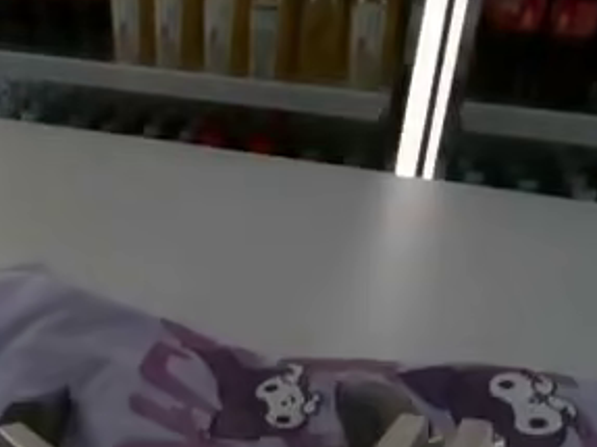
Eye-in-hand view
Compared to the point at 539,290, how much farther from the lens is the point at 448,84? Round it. roughly 0.53 m
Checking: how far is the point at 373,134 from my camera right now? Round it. roughly 1.25 m
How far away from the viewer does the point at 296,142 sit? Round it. roughly 1.22 m
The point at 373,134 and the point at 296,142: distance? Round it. roughly 0.14 m
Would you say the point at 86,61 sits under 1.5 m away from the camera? yes
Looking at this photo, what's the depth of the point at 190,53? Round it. roughly 1.06 m
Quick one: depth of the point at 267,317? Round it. roughly 0.33 m
